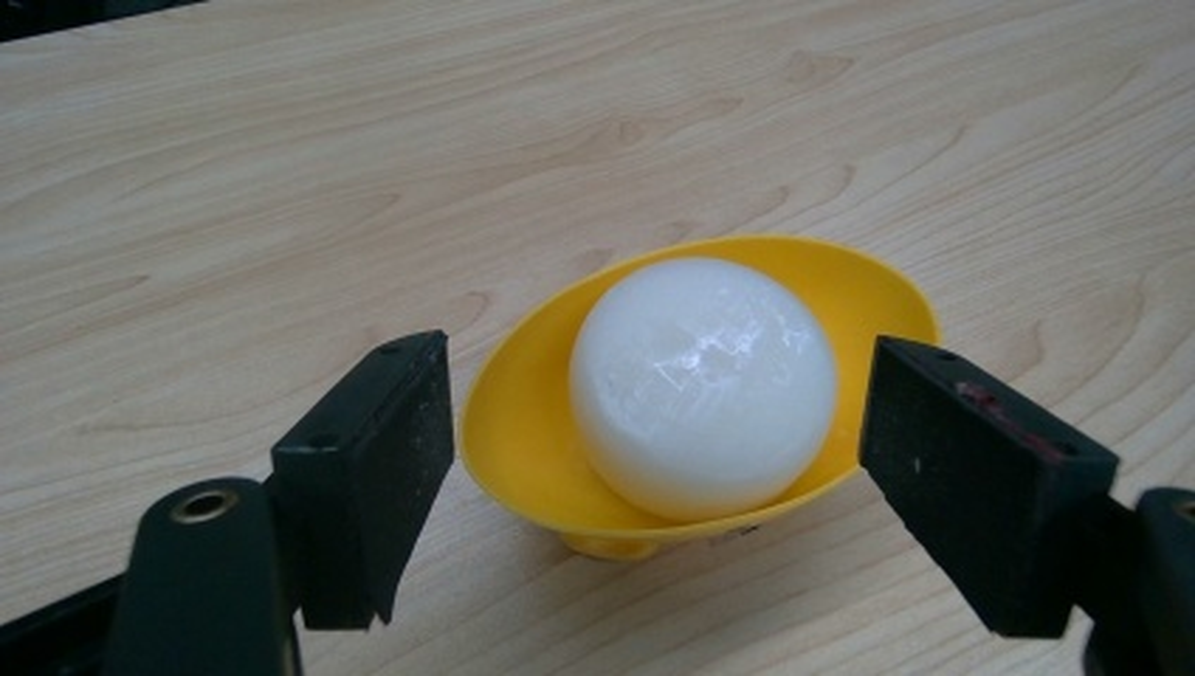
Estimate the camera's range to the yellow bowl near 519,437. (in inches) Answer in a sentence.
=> The camera is separated from the yellow bowl near 519,437 by 6.3 inches.
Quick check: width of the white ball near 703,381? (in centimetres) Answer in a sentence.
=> Edge to edge, the white ball near 703,381 spans 6.3 centimetres.
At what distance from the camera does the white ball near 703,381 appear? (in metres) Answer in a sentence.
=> The z-distance from the camera to the white ball near 703,381 is 0.140 metres.
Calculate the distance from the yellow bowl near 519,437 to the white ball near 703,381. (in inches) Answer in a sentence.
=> Between the yellow bowl near 519,437 and the white ball near 703,381, the distance is 2.0 inches.
